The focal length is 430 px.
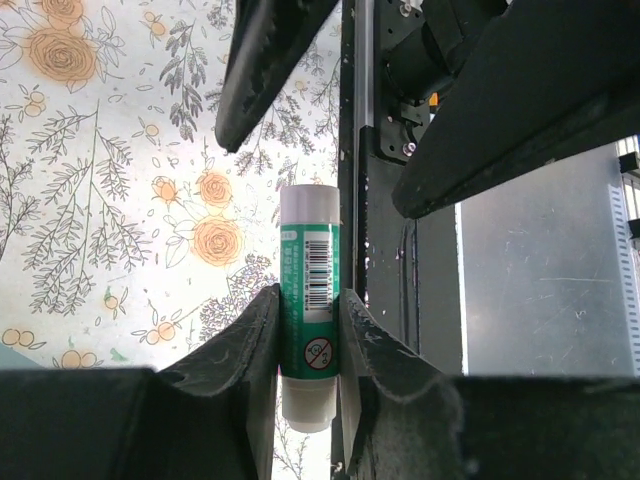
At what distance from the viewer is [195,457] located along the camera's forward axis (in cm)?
5.5

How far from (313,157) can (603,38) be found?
0.32 m

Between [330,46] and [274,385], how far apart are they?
1.311 feet

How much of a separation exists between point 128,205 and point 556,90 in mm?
286

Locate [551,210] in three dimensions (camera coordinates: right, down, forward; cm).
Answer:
(31.0, -3.9, 57.5)

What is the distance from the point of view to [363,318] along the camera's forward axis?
0.362 ft

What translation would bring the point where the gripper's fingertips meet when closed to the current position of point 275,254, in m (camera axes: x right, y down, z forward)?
(-0.034, -0.008, 0.209)

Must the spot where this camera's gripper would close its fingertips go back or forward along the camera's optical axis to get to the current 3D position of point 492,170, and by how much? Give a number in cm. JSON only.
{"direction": "back", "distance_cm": 4.7}

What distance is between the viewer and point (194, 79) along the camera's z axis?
353 mm

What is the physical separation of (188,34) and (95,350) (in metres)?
0.26

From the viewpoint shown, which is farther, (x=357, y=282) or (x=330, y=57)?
(x=330, y=57)

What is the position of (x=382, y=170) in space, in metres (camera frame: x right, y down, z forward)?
(0.063, -0.070, 0.437)

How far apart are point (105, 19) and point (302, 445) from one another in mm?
364

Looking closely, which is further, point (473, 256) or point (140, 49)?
point (473, 256)

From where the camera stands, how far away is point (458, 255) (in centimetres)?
46.3

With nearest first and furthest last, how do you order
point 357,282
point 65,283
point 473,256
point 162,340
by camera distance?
point 65,283 → point 162,340 → point 357,282 → point 473,256

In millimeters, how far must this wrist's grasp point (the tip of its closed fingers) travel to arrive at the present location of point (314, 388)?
31

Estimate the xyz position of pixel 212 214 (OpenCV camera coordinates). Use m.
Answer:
(-0.085, -0.020, 0.338)

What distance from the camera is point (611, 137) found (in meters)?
0.09

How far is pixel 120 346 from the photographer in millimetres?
286

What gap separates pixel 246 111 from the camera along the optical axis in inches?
3.53

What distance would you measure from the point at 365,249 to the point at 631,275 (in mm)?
498

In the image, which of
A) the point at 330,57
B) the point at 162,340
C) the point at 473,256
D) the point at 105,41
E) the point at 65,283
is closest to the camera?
the point at 65,283

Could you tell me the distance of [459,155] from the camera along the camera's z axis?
11.1cm

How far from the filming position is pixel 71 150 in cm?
29.5

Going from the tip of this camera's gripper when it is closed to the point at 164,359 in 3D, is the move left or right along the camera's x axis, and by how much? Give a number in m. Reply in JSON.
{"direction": "left", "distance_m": 0.105}

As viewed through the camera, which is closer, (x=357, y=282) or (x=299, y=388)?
(x=299, y=388)
